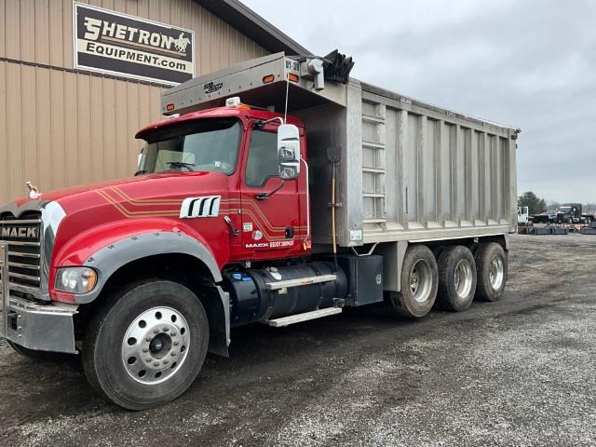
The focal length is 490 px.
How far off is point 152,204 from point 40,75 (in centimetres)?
563

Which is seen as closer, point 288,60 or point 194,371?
point 194,371

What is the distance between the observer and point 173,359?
4125 mm

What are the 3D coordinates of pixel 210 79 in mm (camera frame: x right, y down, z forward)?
(-1078, -1782, 6125)

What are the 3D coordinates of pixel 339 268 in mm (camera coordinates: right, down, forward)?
(525, 572, 6266)

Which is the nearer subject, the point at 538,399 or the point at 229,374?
the point at 538,399

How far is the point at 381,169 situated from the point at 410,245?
4.41 ft

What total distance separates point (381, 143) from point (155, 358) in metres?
4.11

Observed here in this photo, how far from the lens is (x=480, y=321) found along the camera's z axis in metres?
7.32

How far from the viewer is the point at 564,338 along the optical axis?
6230 millimetres

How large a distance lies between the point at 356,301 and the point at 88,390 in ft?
10.6

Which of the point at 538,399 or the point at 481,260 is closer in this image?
the point at 538,399

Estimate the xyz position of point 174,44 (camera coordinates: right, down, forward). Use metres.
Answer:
(-2.50, -3.63, 10.00)

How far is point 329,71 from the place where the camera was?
18.6ft

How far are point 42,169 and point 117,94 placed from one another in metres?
1.98

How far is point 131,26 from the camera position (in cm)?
945

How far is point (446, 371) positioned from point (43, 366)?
415 cm

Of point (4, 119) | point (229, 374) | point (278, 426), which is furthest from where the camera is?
point (4, 119)

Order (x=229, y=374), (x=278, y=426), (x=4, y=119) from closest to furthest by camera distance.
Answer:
(x=278, y=426)
(x=229, y=374)
(x=4, y=119)

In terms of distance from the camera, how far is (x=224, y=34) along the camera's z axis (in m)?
10.7

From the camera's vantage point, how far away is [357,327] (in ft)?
22.9

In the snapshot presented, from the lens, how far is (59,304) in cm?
376

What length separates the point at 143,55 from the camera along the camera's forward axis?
959 centimetres
